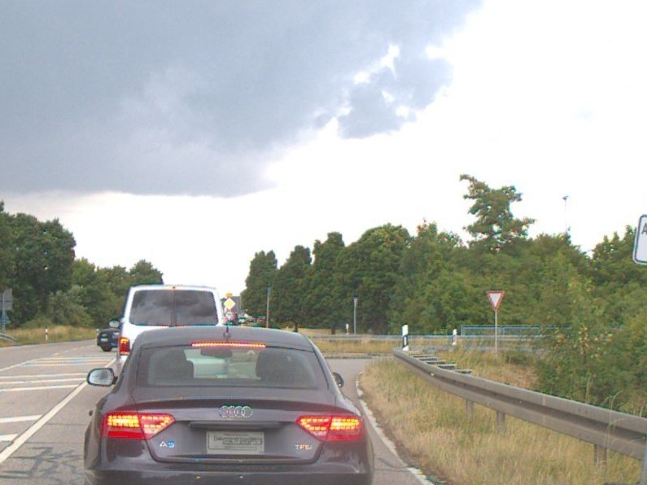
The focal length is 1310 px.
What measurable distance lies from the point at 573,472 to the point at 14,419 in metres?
9.41

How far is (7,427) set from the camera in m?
17.0

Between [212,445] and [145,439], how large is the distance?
0.38 meters

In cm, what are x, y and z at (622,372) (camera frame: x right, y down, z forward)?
(965, 402, 4337)

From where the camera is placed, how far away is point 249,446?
24.5 ft

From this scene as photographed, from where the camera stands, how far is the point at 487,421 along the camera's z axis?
16.8 m

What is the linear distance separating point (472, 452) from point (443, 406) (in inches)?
207

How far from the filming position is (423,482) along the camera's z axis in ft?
39.3

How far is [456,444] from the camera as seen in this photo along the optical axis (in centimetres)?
1404

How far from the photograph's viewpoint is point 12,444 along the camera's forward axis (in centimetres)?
1480

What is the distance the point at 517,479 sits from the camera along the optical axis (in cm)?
1057

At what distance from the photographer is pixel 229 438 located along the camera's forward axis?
7476 mm

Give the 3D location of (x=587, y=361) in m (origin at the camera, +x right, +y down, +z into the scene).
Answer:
(8.57, 3.74, 43.77)

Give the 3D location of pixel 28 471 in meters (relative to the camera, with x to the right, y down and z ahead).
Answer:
(-2.84, 2.10, 12.43)

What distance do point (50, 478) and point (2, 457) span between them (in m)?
1.77

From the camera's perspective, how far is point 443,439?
14.5 m
